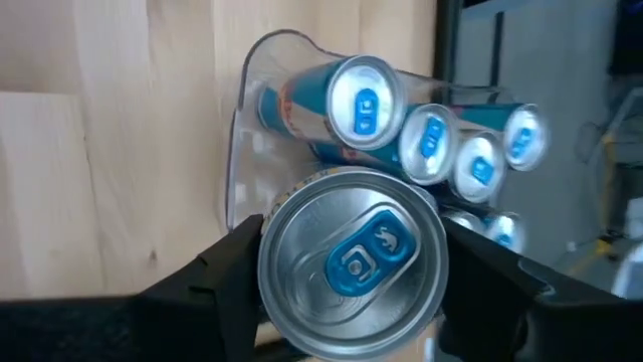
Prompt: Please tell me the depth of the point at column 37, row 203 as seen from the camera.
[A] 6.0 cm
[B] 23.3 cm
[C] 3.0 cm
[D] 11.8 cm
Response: [B] 23.3 cm

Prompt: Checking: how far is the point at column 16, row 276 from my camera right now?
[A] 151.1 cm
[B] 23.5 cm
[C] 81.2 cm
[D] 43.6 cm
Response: [B] 23.5 cm

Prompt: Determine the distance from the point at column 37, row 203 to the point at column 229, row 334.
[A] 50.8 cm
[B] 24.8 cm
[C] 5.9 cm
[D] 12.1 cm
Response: [B] 24.8 cm

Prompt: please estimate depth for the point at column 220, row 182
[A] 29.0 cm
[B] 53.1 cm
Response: [A] 29.0 cm

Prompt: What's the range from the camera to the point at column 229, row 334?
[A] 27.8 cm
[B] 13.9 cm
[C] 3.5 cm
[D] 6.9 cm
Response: [D] 6.9 cm

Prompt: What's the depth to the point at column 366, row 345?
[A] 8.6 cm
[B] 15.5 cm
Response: [A] 8.6 cm

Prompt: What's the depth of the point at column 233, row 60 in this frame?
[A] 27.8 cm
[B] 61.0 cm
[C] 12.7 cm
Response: [A] 27.8 cm

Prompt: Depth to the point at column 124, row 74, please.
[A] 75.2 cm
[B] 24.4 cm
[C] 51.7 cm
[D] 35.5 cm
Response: [B] 24.4 cm

